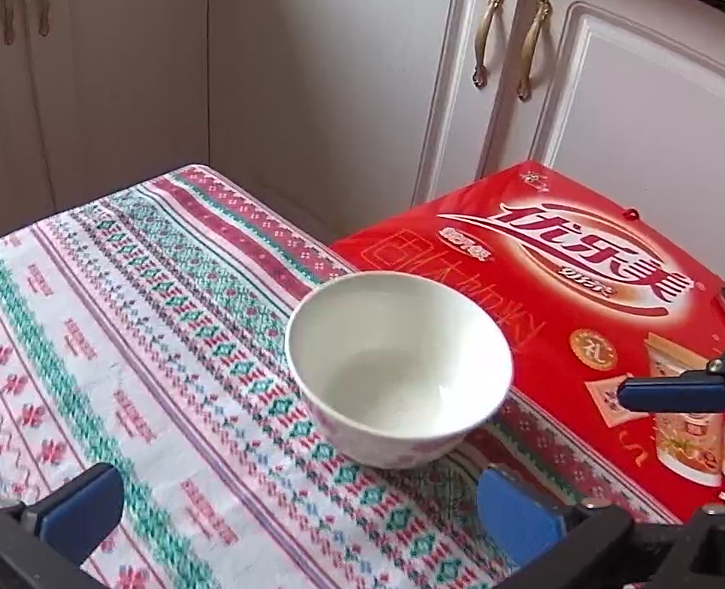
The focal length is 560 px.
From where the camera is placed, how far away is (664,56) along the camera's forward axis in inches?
21.25

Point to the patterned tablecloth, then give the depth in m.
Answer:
(129, 359), 0.303 m

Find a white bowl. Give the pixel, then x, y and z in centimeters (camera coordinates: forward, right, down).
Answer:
(399,370), at (31.4, 2.1, 4.3)

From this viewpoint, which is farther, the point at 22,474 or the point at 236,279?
the point at 236,279

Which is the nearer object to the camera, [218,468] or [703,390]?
[703,390]

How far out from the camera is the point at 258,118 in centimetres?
105.7

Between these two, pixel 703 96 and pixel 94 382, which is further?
pixel 703 96

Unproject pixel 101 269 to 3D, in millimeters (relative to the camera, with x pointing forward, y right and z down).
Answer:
(358, -180, -19)

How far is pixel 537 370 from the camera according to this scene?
0.36m

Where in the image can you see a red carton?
(593,314)

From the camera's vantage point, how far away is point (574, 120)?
66.0cm

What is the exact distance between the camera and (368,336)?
1.014 feet

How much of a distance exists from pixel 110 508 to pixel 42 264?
11.60 inches

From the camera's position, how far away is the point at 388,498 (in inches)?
10.25

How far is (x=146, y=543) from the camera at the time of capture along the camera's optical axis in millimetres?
222

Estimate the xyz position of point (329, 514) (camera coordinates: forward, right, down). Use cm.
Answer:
(24.9, -1.4, 10.4)

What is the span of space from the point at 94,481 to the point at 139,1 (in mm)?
1010

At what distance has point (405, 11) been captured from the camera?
731mm

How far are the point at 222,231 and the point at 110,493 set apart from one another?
302 mm

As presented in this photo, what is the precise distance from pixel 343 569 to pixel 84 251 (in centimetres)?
28.5
